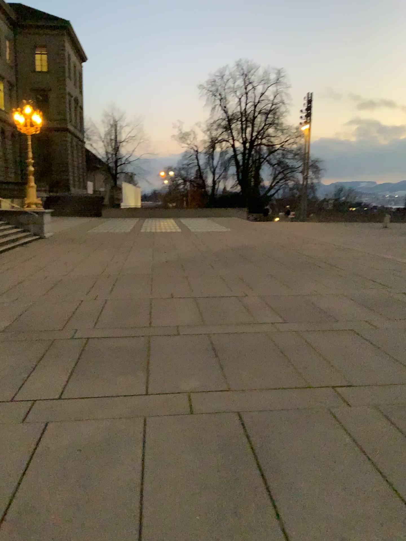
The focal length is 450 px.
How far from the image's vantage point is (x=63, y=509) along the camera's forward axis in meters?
2.46

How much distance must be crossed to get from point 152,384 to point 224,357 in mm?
1005

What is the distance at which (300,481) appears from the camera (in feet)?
8.88

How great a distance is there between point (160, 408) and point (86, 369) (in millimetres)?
1135

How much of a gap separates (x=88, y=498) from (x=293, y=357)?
2820mm

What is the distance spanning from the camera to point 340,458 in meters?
2.95

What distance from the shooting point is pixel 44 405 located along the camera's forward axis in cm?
370

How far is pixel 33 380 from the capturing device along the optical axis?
421 centimetres

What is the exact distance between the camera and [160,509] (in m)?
2.44

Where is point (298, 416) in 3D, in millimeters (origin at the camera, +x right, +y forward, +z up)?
(749, 3508, -1185)

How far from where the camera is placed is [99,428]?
3332 mm

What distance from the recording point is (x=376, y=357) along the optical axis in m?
4.79

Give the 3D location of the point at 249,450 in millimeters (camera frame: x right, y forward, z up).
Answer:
(323, 3062, -1264)

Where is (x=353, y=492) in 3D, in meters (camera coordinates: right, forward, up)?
(0.88, 2.61, -1.32)

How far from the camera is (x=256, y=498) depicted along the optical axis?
2.55 m
